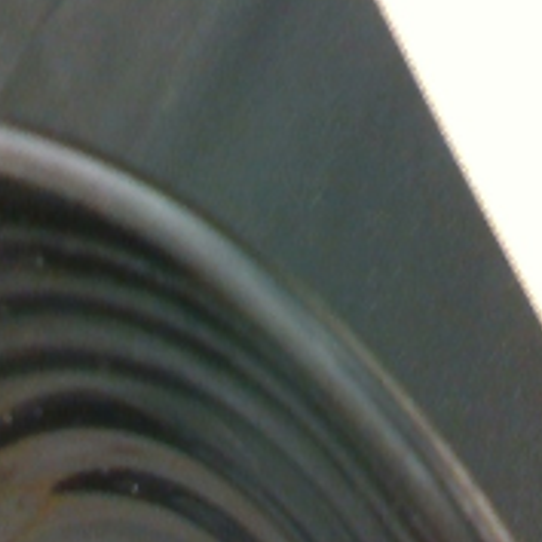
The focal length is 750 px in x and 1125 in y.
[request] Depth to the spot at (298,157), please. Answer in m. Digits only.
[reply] 0.232
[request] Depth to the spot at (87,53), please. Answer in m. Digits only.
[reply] 0.248
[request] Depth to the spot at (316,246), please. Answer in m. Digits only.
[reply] 0.232
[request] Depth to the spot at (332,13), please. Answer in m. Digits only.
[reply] 0.229
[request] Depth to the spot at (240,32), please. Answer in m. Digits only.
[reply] 0.235
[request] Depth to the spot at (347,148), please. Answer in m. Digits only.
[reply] 0.229
